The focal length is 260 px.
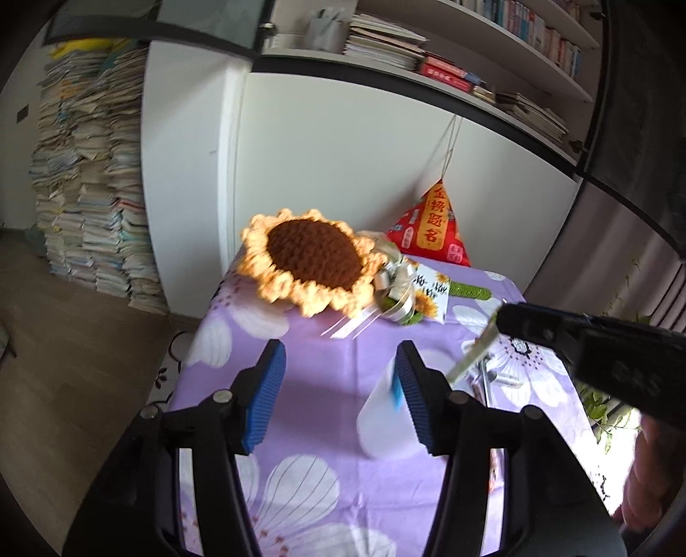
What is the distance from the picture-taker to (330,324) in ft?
1.058

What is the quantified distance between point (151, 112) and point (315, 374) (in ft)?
2.159

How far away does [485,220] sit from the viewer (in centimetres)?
68.8

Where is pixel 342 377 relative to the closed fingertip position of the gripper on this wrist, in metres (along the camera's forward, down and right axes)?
(0.143, 0.071, -0.002)

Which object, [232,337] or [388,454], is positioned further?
[232,337]

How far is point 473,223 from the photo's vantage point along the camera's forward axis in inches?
27.31

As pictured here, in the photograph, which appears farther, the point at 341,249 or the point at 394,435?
the point at 341,249

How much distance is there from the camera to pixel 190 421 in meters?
0.066

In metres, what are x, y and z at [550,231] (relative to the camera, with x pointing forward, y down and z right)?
(0.711, -0.172, 0.731)

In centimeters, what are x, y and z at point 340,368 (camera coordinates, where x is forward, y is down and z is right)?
(28.3, 9.8, -0.5)

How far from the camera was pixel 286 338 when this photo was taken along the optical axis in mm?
298

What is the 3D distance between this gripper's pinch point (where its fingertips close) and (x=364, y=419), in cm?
12.3

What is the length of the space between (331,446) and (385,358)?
12.8 centimetres

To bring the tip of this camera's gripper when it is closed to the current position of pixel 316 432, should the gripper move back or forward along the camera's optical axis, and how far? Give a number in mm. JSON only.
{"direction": "forward", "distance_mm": 86}

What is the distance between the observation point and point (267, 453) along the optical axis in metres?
0.188

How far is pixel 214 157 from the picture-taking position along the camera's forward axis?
0.491m

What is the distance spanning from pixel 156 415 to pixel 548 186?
3.133 feet

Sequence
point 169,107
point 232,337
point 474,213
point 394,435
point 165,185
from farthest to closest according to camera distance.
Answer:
point 474,213, point 165,185, point 169,107, point 232,337, point 394,435

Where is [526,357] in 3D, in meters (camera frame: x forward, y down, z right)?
(0.348, 0.129, 0.303)

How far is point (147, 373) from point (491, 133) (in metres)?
1.247

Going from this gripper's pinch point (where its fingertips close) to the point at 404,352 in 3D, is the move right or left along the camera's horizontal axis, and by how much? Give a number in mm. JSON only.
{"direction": "right", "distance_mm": 26}

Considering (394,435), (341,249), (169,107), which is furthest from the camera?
(169,107)

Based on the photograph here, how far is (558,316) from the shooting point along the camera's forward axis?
94 millimetres

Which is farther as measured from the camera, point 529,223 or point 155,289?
point 155,289

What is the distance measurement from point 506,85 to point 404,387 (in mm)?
1139

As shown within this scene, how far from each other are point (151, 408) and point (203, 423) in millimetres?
24

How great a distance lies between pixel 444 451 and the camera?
64mm
